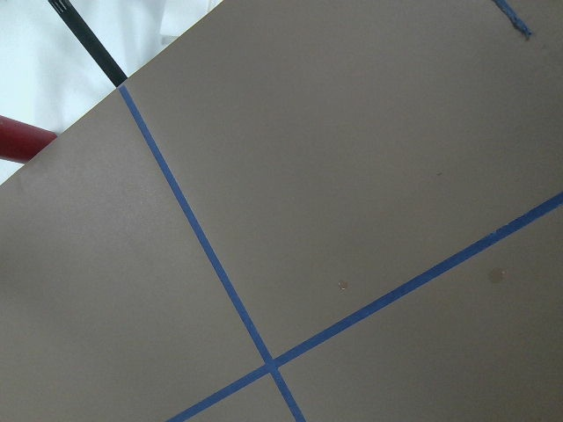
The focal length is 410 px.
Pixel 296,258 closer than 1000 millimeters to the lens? Yes
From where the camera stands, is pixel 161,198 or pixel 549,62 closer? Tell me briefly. Pixel 549,62 sits closer.
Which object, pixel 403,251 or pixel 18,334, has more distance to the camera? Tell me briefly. Pixel 18,334, by depth.
